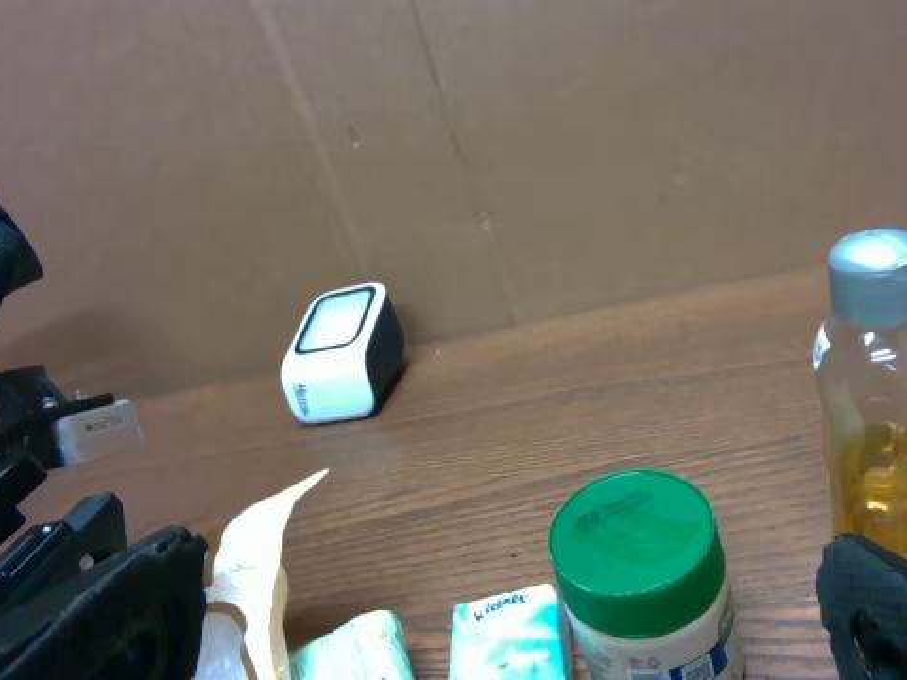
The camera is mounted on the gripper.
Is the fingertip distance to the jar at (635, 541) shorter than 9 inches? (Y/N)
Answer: Y.
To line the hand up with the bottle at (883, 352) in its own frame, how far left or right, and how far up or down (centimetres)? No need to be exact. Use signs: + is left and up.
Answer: -12, -2
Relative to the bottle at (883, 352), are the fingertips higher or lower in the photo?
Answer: Lower.
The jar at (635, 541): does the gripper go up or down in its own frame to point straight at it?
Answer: down
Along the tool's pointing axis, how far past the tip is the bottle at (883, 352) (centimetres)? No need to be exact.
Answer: 12
